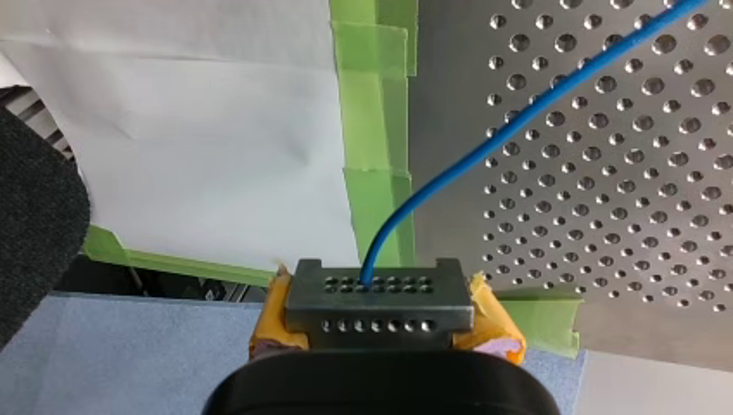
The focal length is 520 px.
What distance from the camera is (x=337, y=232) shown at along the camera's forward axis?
38.0 centimetres

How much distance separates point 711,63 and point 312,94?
196mm

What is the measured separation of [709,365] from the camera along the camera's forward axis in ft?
1.204

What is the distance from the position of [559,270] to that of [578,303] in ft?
0.113

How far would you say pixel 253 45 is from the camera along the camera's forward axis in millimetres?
290

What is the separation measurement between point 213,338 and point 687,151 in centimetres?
38.9

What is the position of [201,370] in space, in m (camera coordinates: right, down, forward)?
(-0.154, 0.137, 0.481)

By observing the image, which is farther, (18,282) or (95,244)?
(95,244)

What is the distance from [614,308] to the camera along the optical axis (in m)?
0.353

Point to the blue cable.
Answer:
(484, 147)

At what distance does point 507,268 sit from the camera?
1.174 ft

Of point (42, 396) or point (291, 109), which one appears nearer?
point (291, 109)

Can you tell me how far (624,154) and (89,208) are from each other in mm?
414

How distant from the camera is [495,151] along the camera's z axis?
0.292 meters

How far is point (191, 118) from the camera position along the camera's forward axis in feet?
1.146

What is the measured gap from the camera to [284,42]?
0.282 meters

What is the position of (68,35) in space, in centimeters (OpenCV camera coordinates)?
(-20.0, -12.4, 34.8)

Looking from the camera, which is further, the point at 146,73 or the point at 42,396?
the point at 42,396
